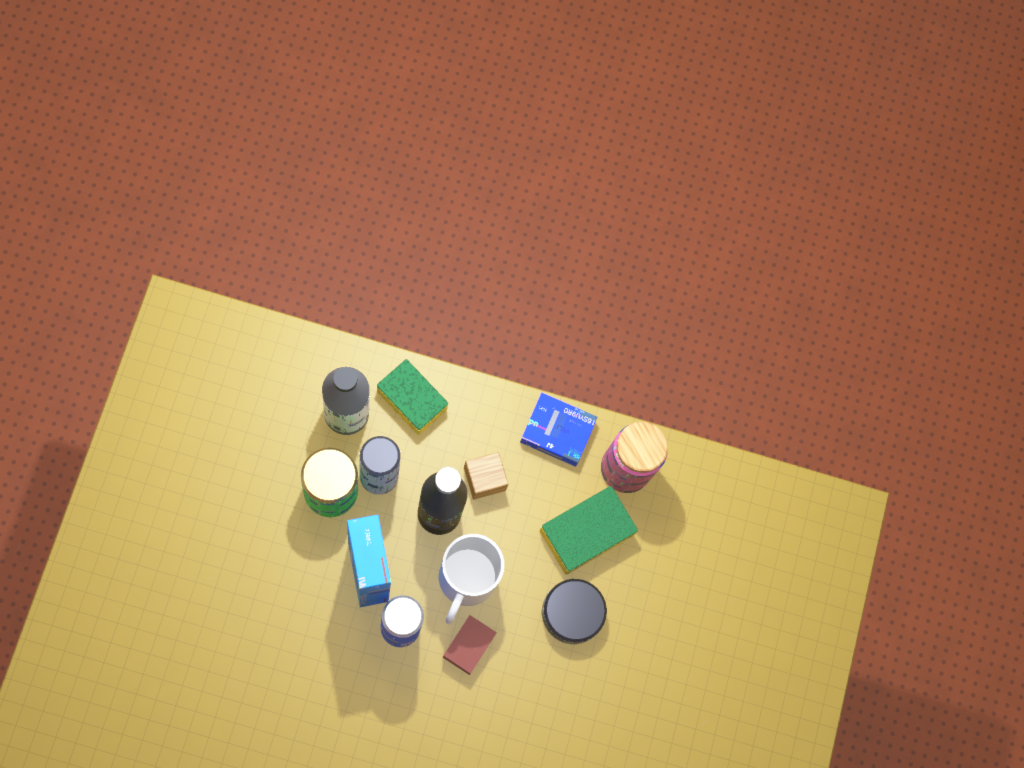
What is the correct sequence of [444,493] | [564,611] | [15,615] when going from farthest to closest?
[15,615], [564,611], [444,493]

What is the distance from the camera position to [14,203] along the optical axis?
2.926 metres

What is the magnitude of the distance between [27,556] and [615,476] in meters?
1.165

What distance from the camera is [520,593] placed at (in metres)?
2.168

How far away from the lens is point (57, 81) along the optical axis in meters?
2.995

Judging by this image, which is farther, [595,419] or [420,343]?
[420,343]

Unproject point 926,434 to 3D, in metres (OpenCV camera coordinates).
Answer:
(0.770, 0.094, 2.971)

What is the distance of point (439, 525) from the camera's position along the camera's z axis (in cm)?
210.6

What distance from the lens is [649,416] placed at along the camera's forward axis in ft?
9.617

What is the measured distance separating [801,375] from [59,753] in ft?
5.021

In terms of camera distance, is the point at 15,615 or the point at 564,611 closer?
the point at 564,611

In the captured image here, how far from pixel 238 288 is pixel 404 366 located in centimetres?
82.0

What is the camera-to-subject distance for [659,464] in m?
2.086

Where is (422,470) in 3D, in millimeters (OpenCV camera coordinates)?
(-123, 119, 2200)

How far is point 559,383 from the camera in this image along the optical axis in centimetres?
293.2

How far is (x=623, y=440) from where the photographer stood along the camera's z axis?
2089 mm

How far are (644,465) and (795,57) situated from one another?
1.358 meters
